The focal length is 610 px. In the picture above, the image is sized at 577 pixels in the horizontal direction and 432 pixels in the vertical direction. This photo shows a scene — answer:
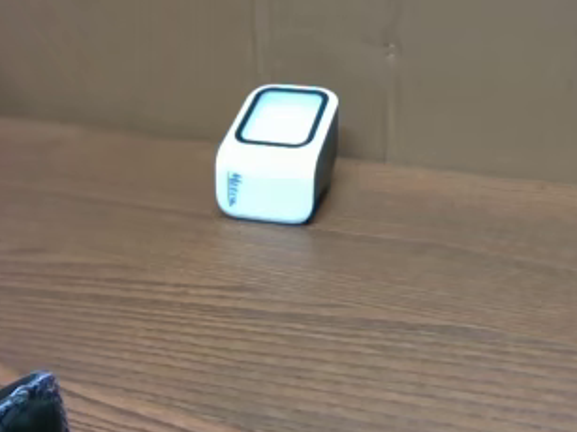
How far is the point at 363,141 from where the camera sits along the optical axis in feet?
2.154

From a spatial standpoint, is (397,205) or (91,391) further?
(397,205)

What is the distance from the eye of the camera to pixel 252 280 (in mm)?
463

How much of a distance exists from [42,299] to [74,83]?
412 millimetres

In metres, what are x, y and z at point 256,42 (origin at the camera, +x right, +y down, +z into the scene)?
(-0.033, -0.188, 0.656)

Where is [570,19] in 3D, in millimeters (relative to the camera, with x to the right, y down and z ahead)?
(256, -178, 519)

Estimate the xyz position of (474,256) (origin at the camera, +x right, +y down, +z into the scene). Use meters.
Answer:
(0.149, 0.032, 0.475)

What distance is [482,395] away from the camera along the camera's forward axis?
345mm

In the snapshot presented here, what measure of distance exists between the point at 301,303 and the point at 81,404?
15.2cm

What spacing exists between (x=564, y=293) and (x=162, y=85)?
509 millimetres

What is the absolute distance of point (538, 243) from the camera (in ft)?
1.598

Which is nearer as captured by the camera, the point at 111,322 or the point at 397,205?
the point at 111,322

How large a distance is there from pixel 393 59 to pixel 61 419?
0.554 metres

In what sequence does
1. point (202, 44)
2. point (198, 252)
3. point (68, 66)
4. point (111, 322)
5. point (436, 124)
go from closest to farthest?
1. point (111, 322)
2. point (198, 252)
3. point (436, 124)
4. point (202, 44)
5. point (68, 66)

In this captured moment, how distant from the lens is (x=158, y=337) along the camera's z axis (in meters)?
0.412

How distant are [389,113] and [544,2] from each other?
0.610 ft

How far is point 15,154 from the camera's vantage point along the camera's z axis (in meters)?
0.713

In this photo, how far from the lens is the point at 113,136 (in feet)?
2.470

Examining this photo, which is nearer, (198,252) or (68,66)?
(198,252)

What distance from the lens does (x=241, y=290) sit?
454mm

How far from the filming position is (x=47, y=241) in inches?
20.96

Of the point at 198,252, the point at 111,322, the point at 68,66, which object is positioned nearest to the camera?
the point at 111,322

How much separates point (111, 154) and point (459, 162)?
1.246ft
